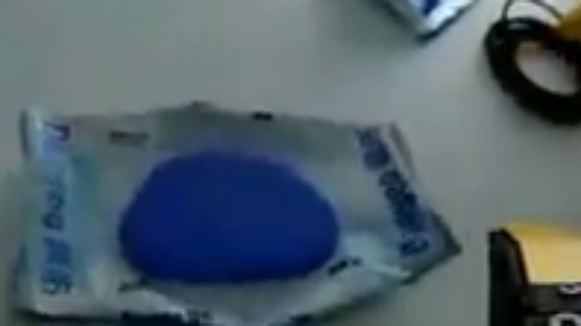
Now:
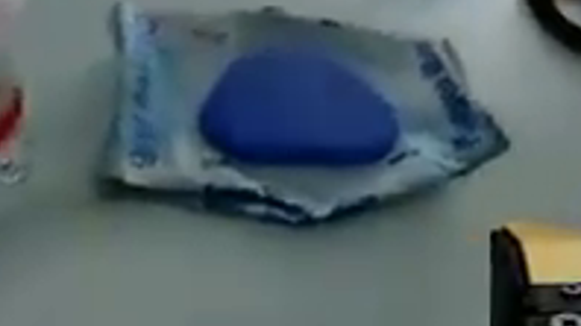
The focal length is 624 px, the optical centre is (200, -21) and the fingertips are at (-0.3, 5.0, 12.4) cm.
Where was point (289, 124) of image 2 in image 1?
[216, 237]
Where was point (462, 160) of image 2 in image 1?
[407, 267]
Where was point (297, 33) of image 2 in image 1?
[228, 129]
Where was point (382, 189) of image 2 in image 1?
[319, 305]
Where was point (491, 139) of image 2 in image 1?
[440, 243]
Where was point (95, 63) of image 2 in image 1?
[5, 173]
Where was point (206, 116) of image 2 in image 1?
[126, 231]
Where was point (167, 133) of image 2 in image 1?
[82, 255]
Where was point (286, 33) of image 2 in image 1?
[214, 130]
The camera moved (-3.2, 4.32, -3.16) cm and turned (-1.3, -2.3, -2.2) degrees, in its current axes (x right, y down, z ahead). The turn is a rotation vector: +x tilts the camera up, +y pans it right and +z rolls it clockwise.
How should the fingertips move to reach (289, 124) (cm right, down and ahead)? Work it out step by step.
Match in image 1: (216, 237)
Lens distortion: too large to triangulate
Estimated depth ≈ 31.8 cm
Right of the camera ≈ 4.7 cm
Down from the camera ≈ 7.6 cm
From the fingertips = (right, down, depth) − fingertips = (4.7, 7.6, 31.8) − (-0.3, 5.0, 12.4) = (5.0, 2.6, 19.4) cm
If I closed now, would that point be between the fingertips? no
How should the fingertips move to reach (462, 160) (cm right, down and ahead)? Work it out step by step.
Match in image 1: (407, 267)
Lens distortion: too large to triangulate
Estimated depth ≈ 30.8 cm
Right of the camera ≈ 14.2 cm
Down from the camera ≈ 9.8 cm
From the fingertips = (right, down, depth) − fingertips = (14.2, 9.8, 30.8) − (-0.3, 5.0, 12.4) = (14.5, 4.8, 18.4) cm
If I closed now, would that point be between the fingertips? no
